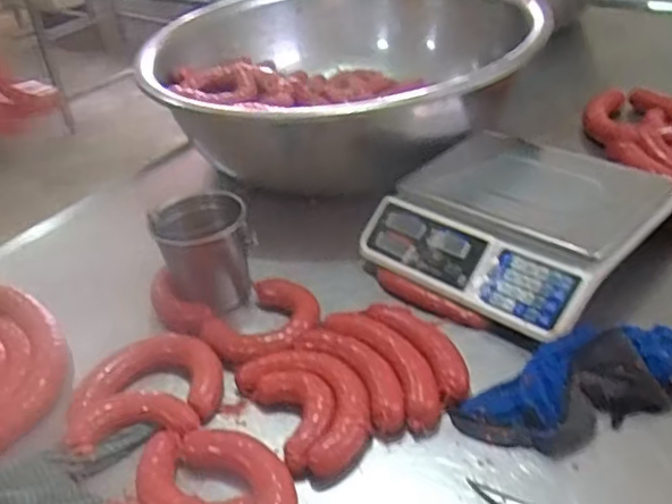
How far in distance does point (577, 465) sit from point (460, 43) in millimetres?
871

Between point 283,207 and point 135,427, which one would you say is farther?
point 283,207

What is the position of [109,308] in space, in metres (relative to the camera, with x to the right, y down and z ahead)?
(-0.344, 0.085, 1.028)

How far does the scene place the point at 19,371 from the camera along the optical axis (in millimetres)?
868

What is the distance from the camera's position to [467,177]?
0.97 metres

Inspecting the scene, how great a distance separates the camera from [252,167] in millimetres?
1175

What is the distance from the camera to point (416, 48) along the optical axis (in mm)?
1376

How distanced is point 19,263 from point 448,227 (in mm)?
709

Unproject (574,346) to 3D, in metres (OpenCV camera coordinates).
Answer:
(0.273, 0.108, 0.789)

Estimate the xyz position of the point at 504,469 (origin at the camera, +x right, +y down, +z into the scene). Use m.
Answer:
(0.174, 0.224, 0.708)

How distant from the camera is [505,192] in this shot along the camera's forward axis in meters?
0.94

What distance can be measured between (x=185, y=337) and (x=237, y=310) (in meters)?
0.12

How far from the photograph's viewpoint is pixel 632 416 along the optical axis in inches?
28.80

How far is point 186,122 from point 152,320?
40.0 cm

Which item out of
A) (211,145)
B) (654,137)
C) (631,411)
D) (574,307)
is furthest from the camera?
(211,145)

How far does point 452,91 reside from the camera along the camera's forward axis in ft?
3.45

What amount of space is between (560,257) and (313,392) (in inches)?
13.58

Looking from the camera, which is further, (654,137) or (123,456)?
(654,137)

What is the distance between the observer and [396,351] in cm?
82.0

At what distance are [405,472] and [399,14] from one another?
0.95 m

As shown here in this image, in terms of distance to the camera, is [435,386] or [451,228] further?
[451,228]

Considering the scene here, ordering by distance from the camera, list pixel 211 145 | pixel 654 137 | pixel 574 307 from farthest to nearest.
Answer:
pixel 211 145 → pixel 654 137 → pixel 574 307

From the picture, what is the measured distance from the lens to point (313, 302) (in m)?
0.91
